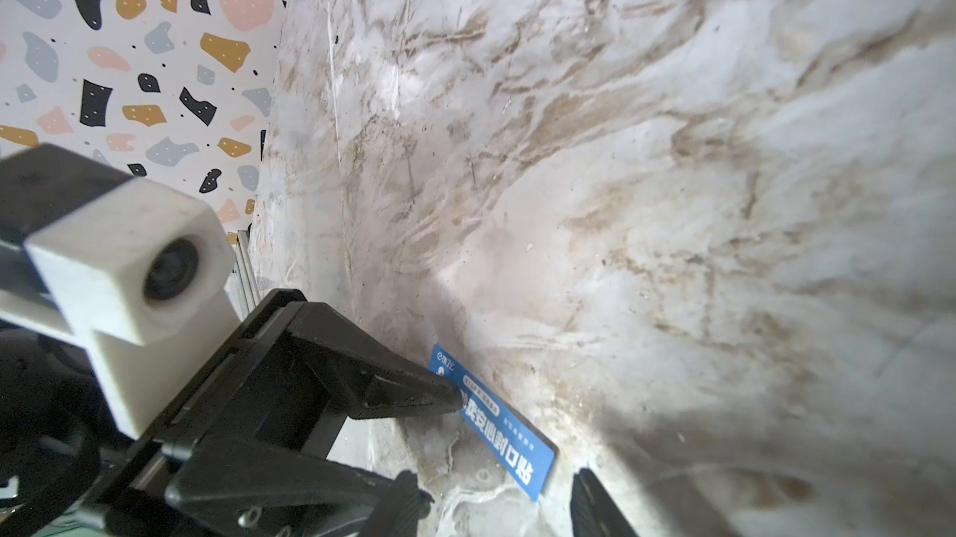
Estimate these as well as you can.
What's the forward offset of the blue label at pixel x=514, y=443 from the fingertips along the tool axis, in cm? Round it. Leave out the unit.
3
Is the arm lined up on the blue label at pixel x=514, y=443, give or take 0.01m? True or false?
False.
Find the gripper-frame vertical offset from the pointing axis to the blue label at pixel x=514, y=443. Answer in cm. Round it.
down: 2
